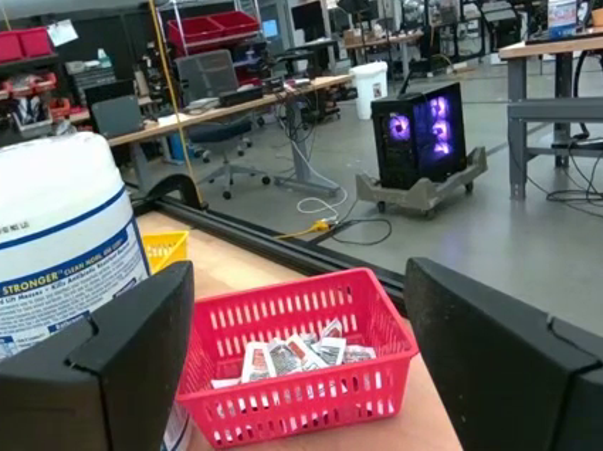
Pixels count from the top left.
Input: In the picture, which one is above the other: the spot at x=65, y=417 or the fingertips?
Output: the fingertips
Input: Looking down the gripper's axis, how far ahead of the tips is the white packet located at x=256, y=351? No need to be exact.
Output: approximately 19 cm
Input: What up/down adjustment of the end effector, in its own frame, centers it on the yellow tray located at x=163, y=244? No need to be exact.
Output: down by 18 cm
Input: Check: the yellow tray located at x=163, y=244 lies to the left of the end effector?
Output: yes
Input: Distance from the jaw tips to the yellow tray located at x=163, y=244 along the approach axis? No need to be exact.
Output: approximately 39 cm
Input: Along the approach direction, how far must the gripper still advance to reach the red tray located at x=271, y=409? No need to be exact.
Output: approximately 12 cm
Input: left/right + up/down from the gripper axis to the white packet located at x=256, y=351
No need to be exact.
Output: left by 1 cm and down by 17 cm
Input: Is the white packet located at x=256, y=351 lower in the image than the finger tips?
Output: yes
